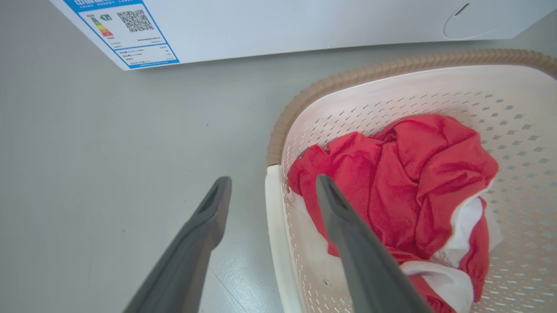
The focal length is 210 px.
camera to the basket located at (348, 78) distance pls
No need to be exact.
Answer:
17 cm
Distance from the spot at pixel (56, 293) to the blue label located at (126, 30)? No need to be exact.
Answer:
33 cm
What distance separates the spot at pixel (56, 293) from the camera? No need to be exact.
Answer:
25 cm
